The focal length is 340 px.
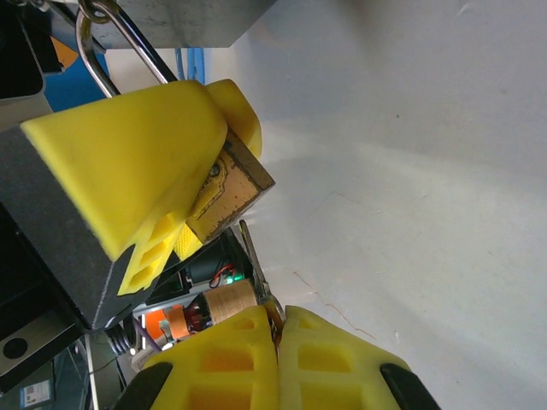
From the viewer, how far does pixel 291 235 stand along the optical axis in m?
0.221

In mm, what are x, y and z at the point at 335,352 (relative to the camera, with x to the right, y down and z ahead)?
(14, 32, 72)

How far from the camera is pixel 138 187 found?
0.230ft

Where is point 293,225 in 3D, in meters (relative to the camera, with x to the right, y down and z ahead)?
(0.014, 0.013, 0.215)

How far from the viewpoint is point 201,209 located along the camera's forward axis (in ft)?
0.287

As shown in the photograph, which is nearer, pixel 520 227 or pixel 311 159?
pixel 520 227

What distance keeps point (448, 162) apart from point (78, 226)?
0.293 ft

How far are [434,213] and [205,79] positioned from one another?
14.30 inches

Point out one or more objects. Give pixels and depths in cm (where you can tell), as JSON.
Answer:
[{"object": "small brass padlock", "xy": [232, 189], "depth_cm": 8.2}, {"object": "thin silvery key", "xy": [255, 261]}]

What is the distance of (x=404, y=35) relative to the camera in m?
0.089

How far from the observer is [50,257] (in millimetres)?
84

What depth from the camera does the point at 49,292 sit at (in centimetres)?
10.9

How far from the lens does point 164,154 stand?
2.80 inches

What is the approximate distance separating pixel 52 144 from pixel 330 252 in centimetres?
13.1

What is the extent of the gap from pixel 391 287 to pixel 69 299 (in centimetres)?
10.5

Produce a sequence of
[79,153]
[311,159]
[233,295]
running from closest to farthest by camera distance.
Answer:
[79,153] → [311,159] → [233,295]

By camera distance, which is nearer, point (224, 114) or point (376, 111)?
point (224, 114)

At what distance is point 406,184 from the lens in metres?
0.103
